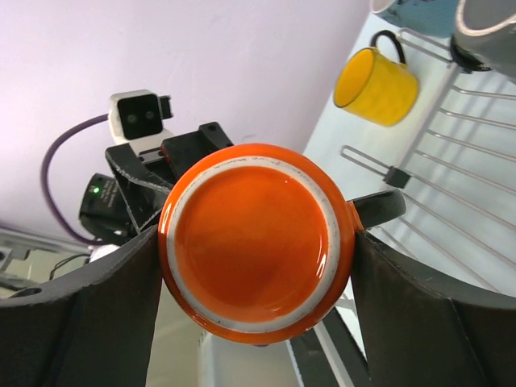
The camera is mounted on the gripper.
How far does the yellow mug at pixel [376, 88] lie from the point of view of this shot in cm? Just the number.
41

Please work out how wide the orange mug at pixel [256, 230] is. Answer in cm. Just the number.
8

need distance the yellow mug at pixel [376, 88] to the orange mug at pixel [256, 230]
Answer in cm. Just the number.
36

